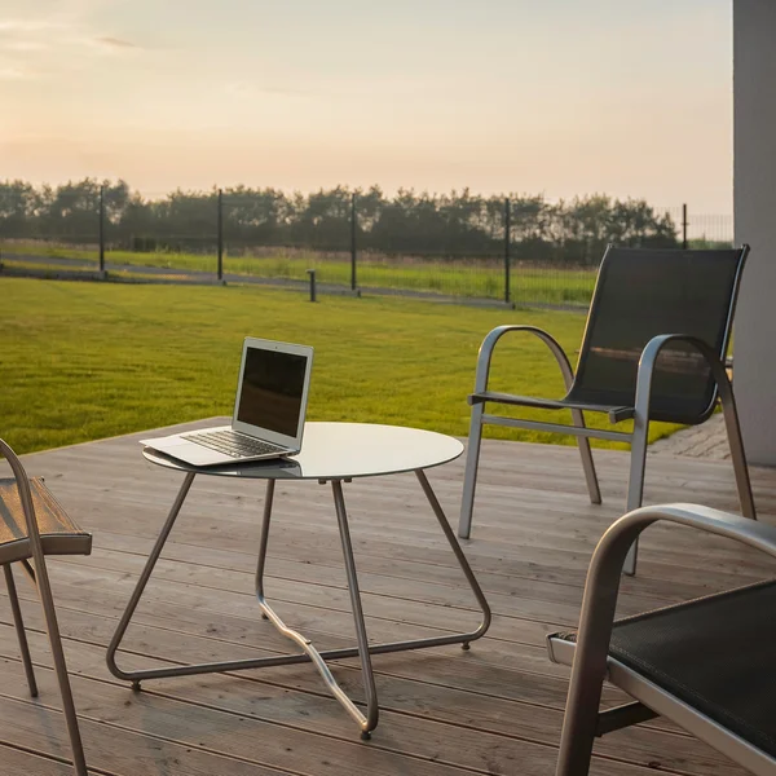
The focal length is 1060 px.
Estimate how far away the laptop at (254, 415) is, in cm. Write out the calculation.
Edge pixels: (140, 441), (301, 441)
Actual size ≈ 33.5 cm
Apparent size = 301 - 140 = 161 px
Depth = focal length * actual size / apparent size = 1060 * 33.5 / 161 = 220.6 cm
